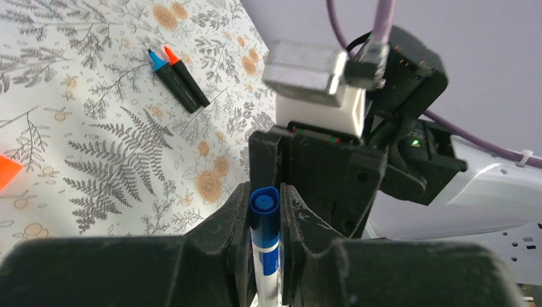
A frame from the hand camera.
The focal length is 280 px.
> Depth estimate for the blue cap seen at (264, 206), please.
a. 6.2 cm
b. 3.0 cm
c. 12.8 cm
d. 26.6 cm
c.
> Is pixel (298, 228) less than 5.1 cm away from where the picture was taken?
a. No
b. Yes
a.
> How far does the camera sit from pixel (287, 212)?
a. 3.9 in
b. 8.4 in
a.
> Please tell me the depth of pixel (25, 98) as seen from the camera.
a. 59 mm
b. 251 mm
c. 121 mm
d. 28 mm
b.
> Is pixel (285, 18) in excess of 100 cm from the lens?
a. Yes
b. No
b.
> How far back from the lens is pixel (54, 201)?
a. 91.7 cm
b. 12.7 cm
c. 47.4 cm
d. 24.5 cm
d.
